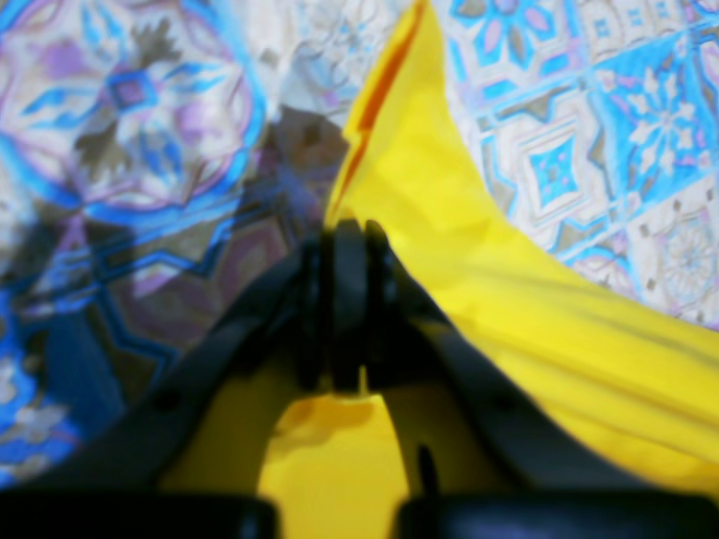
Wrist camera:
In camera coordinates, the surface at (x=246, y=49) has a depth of fifteen centimetres.
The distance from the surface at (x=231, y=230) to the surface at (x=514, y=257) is thirteen centimetres.
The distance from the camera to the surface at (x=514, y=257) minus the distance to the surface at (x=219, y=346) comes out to twelve centimetres.
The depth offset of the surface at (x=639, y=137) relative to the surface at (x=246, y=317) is sixteen centimetres.
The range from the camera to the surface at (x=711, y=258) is twenty-seven centimetres.
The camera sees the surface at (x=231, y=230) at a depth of sixteen centimetres.
